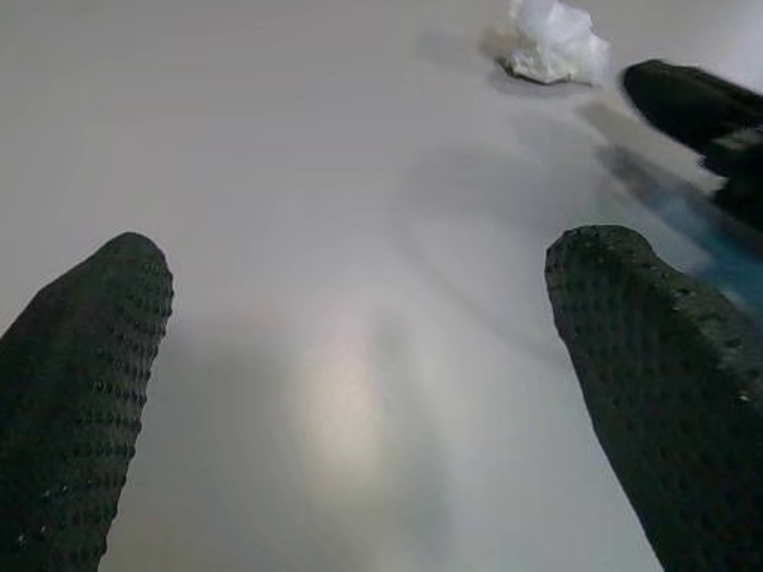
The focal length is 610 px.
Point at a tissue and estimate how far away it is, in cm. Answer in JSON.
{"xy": [552, 37], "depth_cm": 34.2}
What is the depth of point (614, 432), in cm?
8.0
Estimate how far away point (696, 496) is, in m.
0.065
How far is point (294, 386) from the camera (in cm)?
19.0
